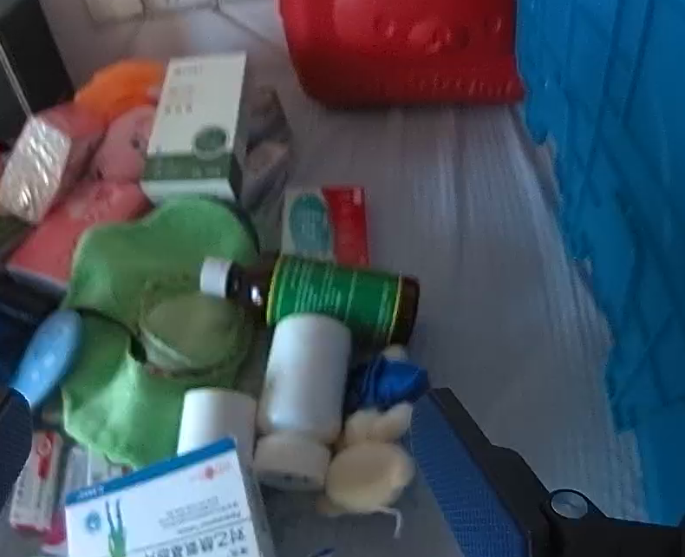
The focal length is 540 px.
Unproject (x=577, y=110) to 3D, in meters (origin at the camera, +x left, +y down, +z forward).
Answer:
(-0.158, -0.103, 0.314)

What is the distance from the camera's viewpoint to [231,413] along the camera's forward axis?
0.301 m

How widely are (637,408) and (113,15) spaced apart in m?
0.666

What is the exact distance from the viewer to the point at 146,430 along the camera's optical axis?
311 mm

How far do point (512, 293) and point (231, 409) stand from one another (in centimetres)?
22.6

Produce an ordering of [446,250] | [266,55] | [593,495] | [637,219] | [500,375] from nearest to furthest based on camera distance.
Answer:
[637,219], [593,495], [500,375], [446,250], [266,55]

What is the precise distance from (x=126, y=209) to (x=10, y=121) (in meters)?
0.269

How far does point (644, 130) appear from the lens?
0.744 ft

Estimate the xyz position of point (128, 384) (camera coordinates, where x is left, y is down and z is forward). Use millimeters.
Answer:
(135, 71, 323)

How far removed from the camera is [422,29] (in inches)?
18.15

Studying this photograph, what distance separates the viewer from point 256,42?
616 mm

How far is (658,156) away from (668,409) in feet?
0.399

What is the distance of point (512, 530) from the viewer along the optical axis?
75 mm

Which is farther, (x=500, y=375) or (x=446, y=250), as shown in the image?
(x=446, y=250)

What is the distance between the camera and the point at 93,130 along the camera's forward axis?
44.8cm

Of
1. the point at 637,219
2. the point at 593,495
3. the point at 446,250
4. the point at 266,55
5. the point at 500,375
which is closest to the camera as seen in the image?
the point at 637,219

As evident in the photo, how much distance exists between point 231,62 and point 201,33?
0.662ft

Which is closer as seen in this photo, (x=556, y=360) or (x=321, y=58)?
(x=556, y=360)

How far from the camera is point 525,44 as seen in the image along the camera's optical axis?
1.340 feet

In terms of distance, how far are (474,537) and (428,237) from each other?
1.199ft

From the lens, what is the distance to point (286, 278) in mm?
358

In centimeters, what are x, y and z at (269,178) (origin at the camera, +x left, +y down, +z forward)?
(6.3, -8.8, 46.4)

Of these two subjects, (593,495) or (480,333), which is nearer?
(593,495)
